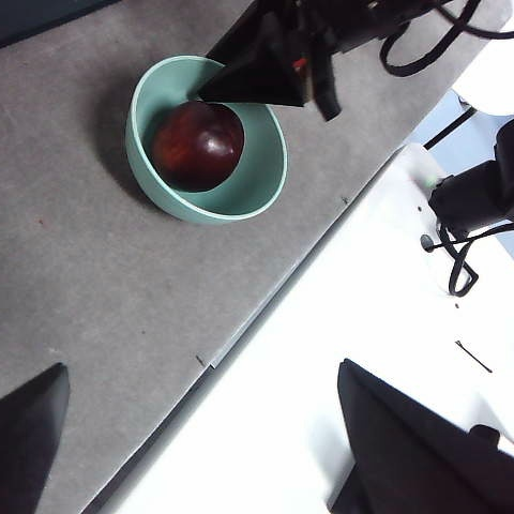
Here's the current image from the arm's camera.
Prompt: How far away does the apple sit from the point where this was shot?
Response: 31.7 cm.

Prompt: Quick check: width of the apple?
Response: 6.1 cm.

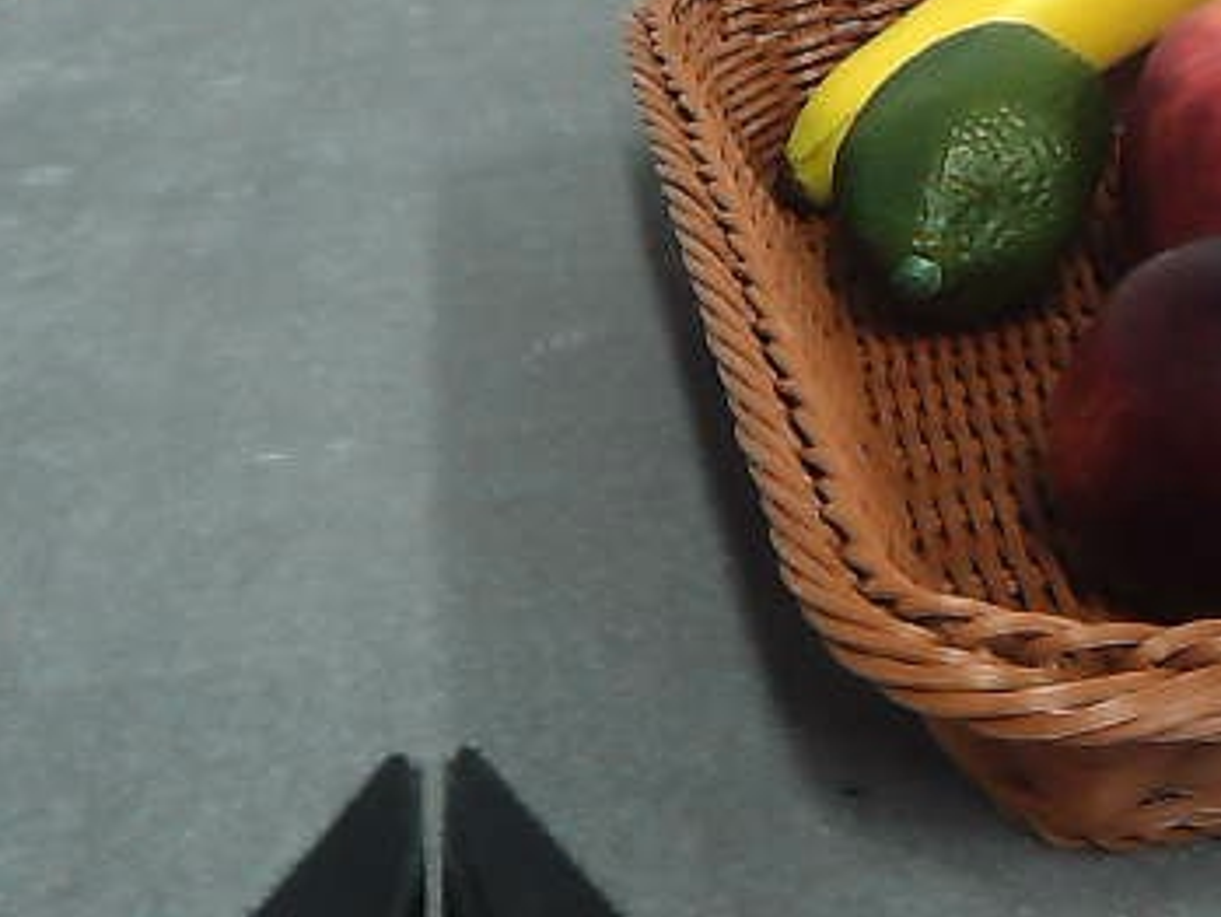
Prompt: How far away does the wicker basket sit from the point where this was shot?
Response: 20.3 cm.

Prompt: Quick check: width of the green fruit?
Response: 5.3 cm.

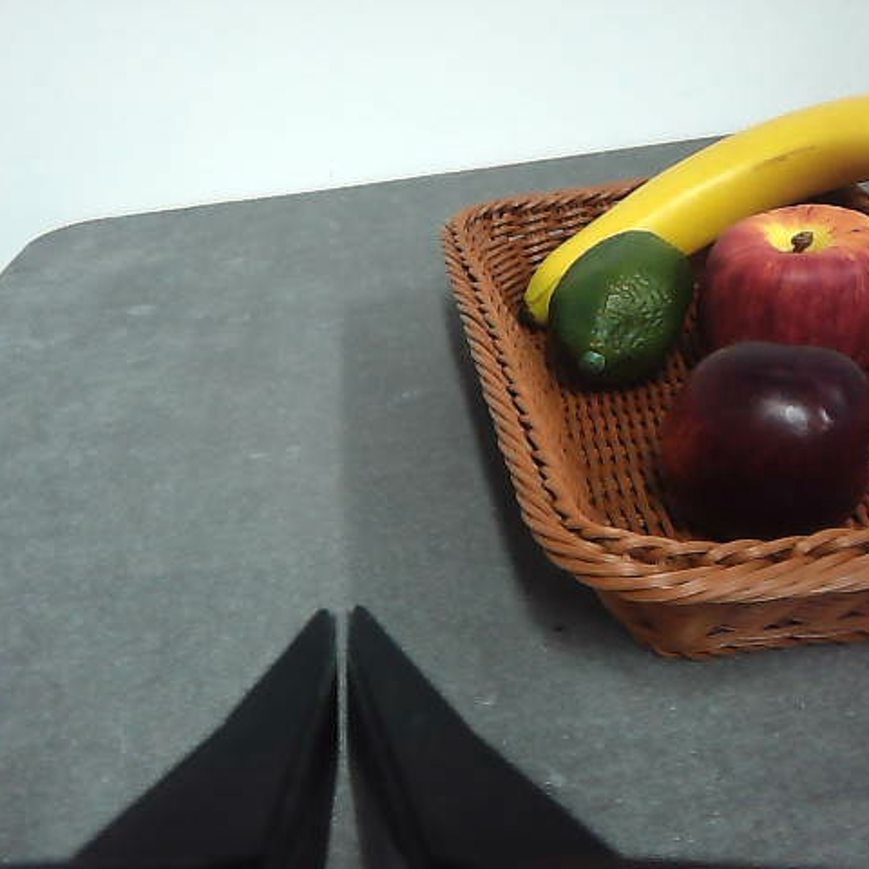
Prompt: How far away does the wicker basket sit from the point where this was shot?
Response: 20.2 cm.

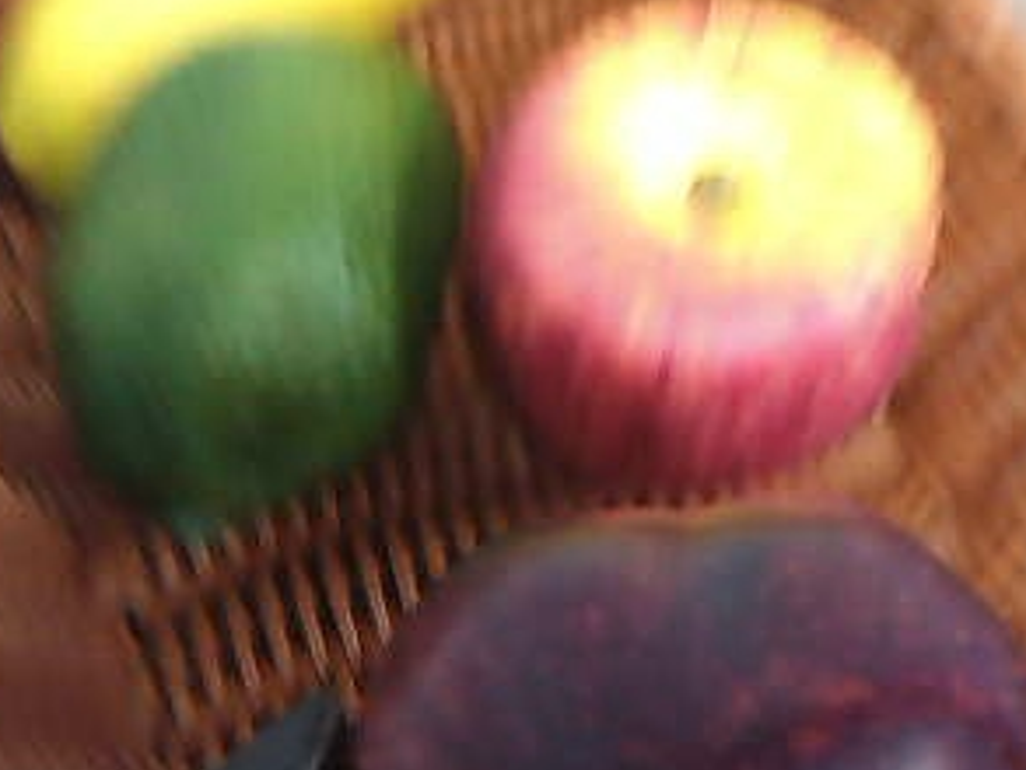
Prompt: How far away does the green fruit sit from the point where this was shot?
Response: 22.0 cm.

